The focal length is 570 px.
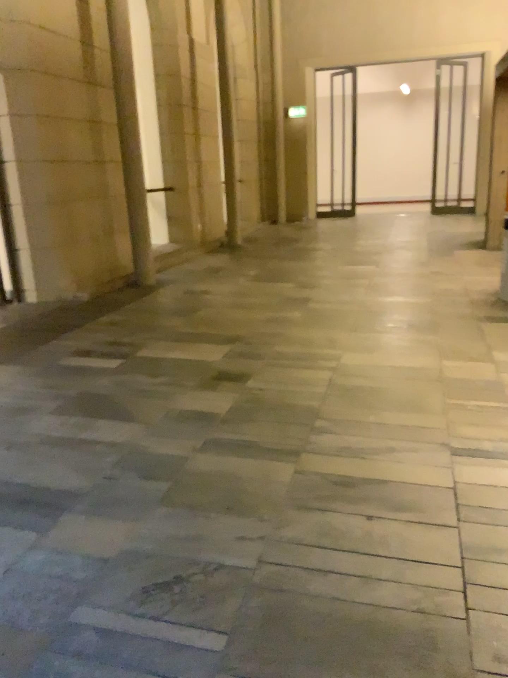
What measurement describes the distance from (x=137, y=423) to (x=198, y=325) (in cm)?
160

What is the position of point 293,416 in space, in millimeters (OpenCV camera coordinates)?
(199, 411, 2771)

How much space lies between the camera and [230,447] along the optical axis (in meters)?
2.49

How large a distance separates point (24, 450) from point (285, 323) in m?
2.23

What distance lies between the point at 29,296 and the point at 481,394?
3783 millimetres

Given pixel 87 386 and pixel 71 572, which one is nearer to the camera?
pixel 71 572

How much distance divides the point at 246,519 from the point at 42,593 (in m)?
0.68

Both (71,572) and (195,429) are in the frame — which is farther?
(195,429)

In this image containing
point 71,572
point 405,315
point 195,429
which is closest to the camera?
point 71,572

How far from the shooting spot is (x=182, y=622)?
1.53 metres

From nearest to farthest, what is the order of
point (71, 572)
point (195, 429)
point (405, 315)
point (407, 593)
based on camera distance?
point (407, 593), point (71, 572), point (195, 429), point (405, 315)

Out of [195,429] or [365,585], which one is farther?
[195,429]

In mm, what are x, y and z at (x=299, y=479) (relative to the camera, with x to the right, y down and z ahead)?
(180, 575, 2211)

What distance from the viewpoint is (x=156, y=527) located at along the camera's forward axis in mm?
1937

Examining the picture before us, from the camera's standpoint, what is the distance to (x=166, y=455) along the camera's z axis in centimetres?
244

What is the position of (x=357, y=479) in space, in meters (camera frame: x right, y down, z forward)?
(0.40, 0.57, 2.19)

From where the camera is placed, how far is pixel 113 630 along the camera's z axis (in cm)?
151

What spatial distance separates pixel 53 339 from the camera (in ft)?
13.5

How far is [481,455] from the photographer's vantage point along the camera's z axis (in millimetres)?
2355

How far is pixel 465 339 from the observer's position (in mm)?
3881

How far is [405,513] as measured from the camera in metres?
1.96

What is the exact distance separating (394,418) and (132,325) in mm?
2322

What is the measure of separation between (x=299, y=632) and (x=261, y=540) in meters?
0.40
